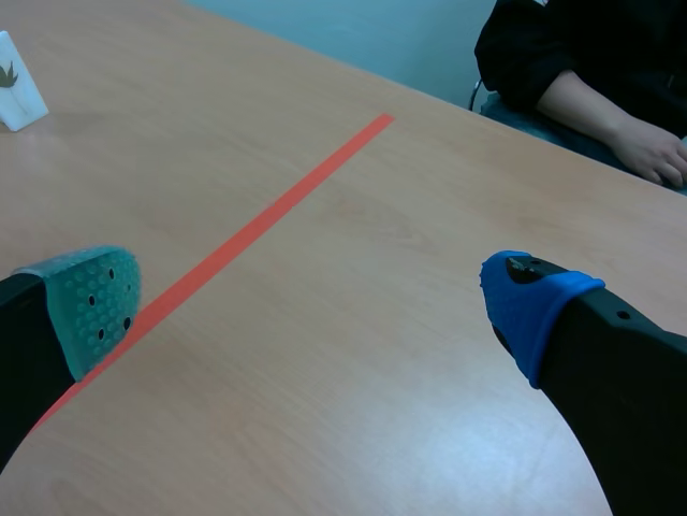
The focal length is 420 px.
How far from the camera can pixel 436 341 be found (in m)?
0.353

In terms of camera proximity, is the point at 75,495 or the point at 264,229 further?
the point at 264,229

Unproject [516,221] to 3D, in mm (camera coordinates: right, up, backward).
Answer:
(182, 37, -458)

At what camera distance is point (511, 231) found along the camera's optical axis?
1.471 feet

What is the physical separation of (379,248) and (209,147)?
0.243m

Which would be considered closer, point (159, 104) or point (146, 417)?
point (146, 417)

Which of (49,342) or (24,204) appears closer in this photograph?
(49,342)

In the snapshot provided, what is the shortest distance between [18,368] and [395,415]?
268 mm

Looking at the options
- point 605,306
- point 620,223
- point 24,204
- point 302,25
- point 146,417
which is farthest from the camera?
point 302,25

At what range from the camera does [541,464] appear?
11.62 inches

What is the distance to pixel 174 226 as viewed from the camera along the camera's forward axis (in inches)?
16.14

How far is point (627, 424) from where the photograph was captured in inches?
2.72

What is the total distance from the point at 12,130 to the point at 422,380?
533 millimetres

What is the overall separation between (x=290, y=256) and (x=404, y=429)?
18.4 centimetres

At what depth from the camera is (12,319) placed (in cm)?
7.6

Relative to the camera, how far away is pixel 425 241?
16.84 inches

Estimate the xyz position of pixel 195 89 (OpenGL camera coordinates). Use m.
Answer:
(-0.213, 0.229, -0.576)

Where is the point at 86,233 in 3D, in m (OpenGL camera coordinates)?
(-0.250, 0.021, -0.393)

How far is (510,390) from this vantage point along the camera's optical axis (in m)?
0.330

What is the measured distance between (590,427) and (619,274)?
1.352 feet

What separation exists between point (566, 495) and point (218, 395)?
253mm

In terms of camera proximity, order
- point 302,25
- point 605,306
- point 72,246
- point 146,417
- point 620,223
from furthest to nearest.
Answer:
point 302,25 > point 620,223 > point 72,246 > point 146,417 > point 605,306

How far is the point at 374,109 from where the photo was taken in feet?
1.914
